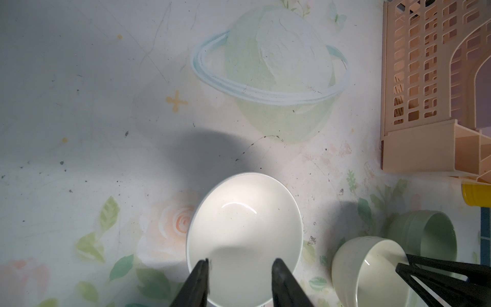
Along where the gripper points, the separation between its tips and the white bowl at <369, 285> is 10.2 centimetres.
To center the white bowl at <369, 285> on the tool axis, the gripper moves 20.8 centimetres right and 19.9 centimetres down.
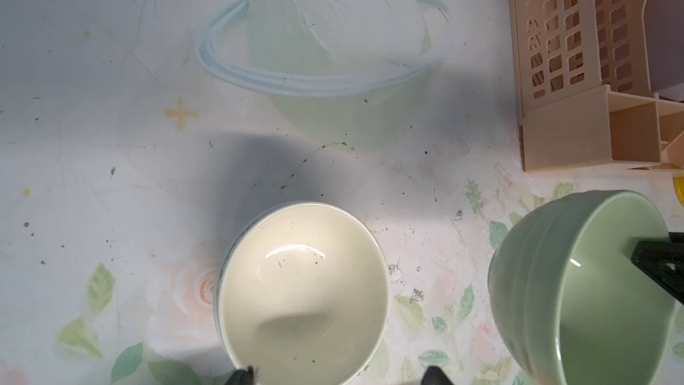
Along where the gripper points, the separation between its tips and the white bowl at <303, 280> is 14.9 centimetres.
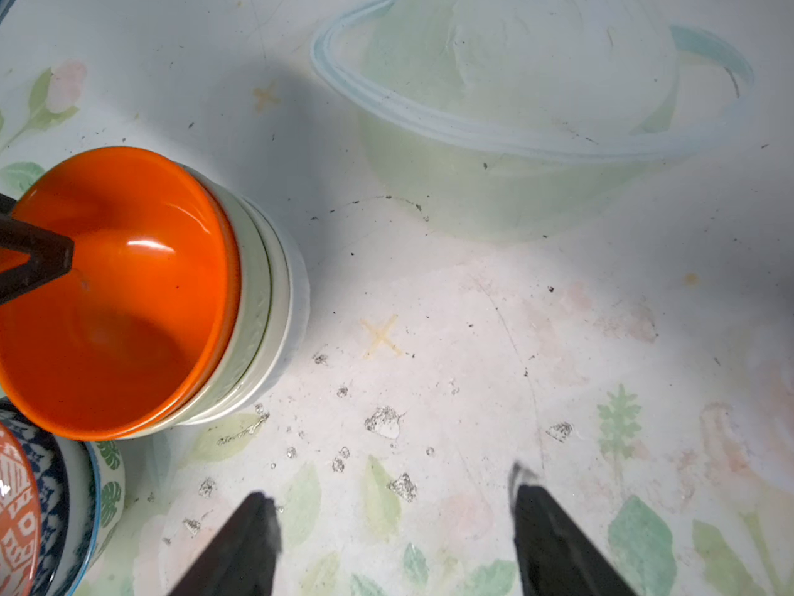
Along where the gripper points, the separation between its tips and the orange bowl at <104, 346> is 10.2 centimetres.
